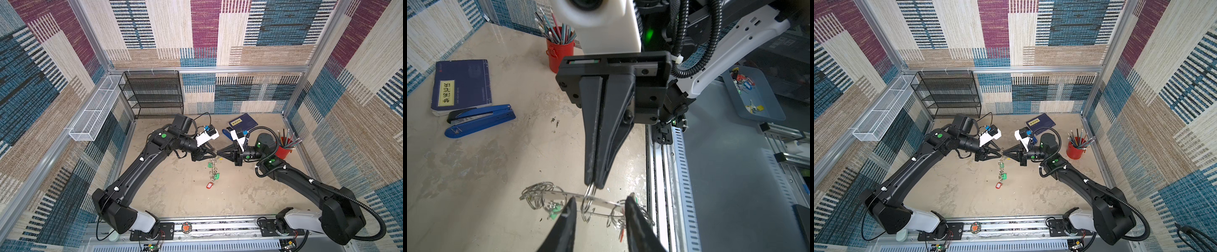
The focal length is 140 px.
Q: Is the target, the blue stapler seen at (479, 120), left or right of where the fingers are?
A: That's left.
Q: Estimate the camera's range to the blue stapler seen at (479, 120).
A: Close to 0.371 m.
